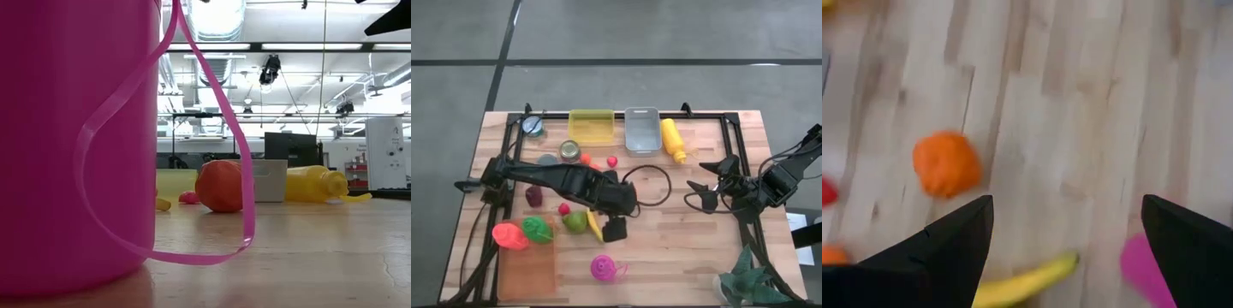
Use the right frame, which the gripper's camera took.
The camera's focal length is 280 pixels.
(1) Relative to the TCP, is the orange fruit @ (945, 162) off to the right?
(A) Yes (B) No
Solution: B
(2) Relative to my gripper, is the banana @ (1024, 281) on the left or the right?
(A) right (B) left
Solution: B
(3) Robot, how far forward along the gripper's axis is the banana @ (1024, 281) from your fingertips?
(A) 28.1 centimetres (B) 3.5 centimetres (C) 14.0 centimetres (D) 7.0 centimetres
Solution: C
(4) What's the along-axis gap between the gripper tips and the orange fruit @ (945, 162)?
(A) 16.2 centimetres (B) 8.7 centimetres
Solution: A
